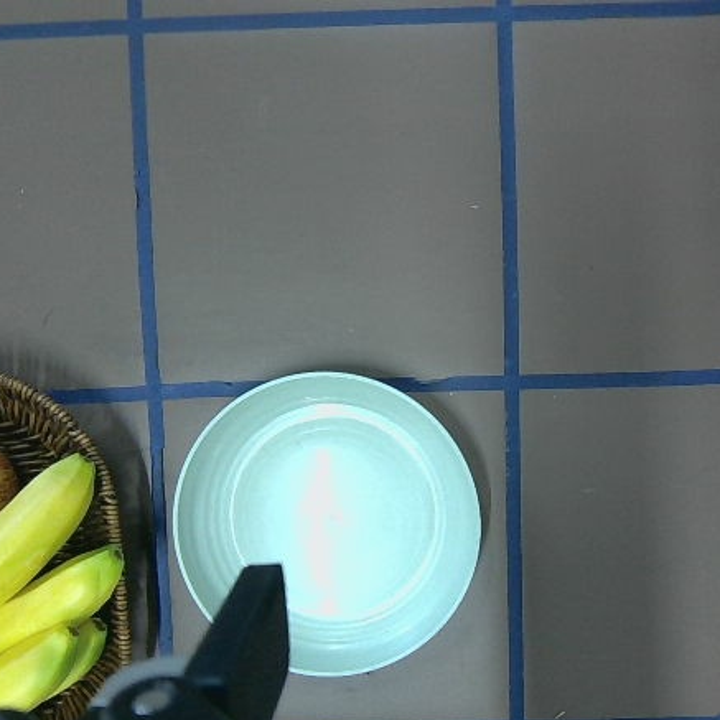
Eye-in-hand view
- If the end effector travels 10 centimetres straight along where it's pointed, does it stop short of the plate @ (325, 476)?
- Yes.
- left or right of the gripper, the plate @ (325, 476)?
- Left.
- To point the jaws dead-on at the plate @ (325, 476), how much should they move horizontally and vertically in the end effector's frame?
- Left: 10.9 centimetres / down: 8.9 centimetres.
